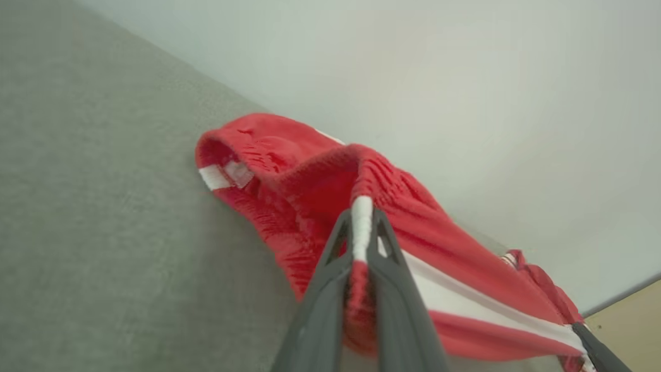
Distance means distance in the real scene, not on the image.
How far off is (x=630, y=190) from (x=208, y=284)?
98.3 cm

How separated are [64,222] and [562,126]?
0.75 metres

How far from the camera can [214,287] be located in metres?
0.17

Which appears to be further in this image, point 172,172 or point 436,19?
point 436,19

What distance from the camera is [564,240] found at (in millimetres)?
788

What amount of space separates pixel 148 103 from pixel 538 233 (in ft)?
2.92

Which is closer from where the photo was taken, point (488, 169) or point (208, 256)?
point (208, 256)

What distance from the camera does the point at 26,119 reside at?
7.19 inches

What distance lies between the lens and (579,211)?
725 mm

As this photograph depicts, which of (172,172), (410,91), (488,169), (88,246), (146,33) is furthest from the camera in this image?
(488,169)

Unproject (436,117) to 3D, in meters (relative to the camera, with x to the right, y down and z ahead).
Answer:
(0.195, -0.126, 0.556)

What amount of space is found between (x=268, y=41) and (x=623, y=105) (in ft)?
2.23

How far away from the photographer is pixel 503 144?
598 mm

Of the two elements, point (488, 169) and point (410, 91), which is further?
point (488, 169)

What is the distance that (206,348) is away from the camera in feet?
0.49

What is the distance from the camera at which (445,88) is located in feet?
1.72

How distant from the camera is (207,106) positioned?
31.0 cm

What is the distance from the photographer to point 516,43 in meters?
0.49

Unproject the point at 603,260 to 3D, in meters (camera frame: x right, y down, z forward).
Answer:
(0.831, 0.223, 0.823)

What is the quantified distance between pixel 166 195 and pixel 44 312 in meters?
0.09

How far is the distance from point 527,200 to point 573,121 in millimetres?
203

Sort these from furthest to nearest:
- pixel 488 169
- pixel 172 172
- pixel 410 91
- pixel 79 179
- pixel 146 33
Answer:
pixel 488 169 > pixel 410 91 > pixel 146 33 > pixel 172 172 > pixel 79 179

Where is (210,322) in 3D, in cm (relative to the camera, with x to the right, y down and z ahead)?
(-6.4, 7.3, 16.1)
